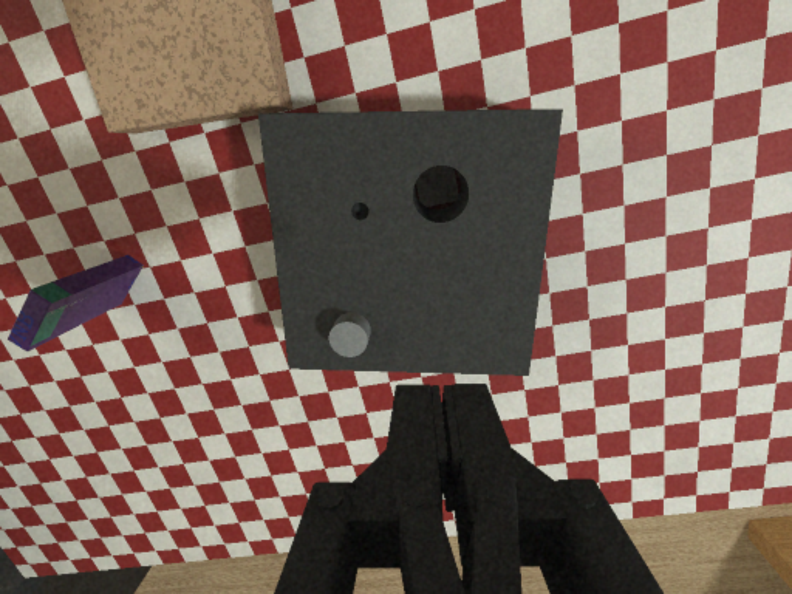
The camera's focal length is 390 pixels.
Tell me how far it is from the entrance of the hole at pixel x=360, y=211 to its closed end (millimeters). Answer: Approximately 8 millimetres
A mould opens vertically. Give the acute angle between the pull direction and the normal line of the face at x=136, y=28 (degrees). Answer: Approximately 0°
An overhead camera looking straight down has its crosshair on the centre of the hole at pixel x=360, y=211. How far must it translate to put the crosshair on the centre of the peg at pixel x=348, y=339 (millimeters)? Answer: Approximately 72 millimetres
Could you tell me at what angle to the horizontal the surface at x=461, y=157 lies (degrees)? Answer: Approximately 0°
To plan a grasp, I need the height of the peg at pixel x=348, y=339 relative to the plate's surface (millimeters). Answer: Approximately 14 millimetres
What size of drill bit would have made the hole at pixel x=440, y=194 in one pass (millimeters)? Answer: Approximately 30 millimetres
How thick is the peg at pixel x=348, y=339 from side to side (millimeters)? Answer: Approximately 23 millimetres
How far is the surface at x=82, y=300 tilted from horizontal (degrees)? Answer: Approximately 90°
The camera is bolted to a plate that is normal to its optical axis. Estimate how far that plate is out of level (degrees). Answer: Approximately 21°
